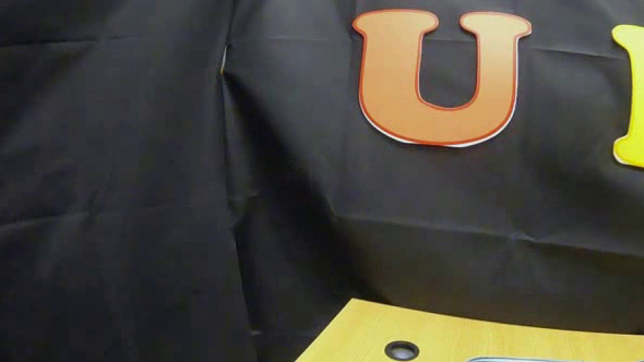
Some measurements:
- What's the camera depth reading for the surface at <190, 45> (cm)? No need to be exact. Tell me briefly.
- From where the picture was taken, the surface at <190, 45> is about 53 cm away.
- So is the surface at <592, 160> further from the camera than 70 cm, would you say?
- no
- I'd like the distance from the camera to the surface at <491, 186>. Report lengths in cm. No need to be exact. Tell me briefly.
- Along the camera's viewing axis, the surface at <491, 186> is 48 cm out.
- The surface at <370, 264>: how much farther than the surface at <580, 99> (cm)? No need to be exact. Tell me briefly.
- The difference in camera distance, the surface at <370, 264> minus the surface at <580, 99>, is 17 cm.
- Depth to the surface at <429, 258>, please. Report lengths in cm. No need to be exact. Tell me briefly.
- From the lens, the surface at <429, 258> is about 53 cm away.
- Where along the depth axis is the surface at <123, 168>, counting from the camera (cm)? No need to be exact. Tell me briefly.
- The camera sees the surface at <123, 168> at a depth of 47 cm.
